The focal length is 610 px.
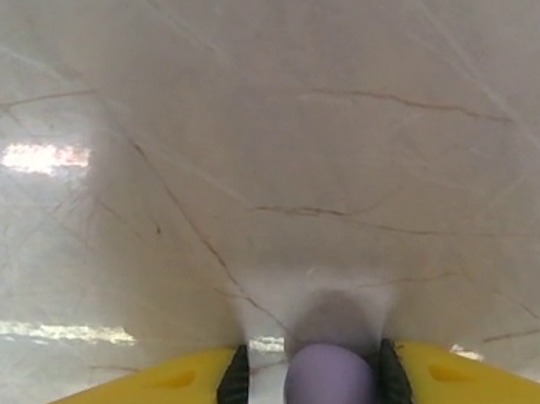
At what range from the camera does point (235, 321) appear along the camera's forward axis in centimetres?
8.9

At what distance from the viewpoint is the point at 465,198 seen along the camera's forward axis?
0.076m

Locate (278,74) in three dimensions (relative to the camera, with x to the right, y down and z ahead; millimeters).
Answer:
(1, -14, 67)

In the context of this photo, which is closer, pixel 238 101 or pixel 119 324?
pixel 238 101

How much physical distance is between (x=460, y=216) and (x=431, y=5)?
0.094ft

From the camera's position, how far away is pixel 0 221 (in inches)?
3.16

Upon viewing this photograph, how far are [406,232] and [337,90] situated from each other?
23mm

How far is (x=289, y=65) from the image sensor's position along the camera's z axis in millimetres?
66

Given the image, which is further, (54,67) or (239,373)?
(239,373)

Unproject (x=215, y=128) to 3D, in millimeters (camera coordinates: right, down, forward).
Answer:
(-6, -9, 71)

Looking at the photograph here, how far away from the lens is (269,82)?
68mm

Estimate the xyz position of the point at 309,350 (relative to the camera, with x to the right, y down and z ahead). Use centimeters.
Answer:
(0.6, 2.1, 9.0)

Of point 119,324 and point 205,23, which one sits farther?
point 119,324

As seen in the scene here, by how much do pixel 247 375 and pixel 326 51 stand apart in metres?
0.053

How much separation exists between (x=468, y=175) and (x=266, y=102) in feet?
0.088

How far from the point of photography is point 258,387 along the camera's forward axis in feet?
0.320

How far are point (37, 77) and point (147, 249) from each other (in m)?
0.026

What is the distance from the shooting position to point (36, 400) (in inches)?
3.96

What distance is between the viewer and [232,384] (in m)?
0.086

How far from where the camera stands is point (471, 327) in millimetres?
89
